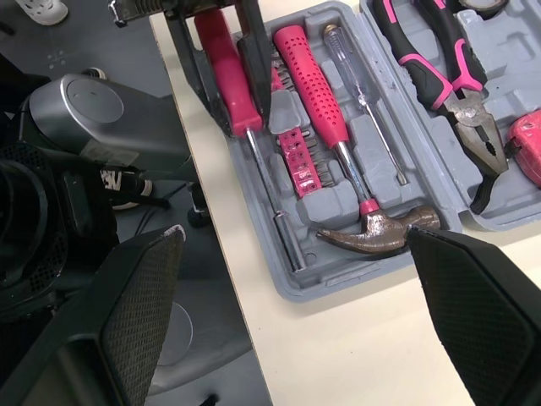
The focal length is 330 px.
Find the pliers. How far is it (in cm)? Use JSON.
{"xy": [474, 124], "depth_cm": 21.7}
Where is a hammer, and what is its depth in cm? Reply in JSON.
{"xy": [384, 236], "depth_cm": 20.2}
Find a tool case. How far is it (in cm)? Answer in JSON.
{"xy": [444, 179], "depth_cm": 20.9}
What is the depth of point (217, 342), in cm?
30.6
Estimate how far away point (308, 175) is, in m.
0.22
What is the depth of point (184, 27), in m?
0.17
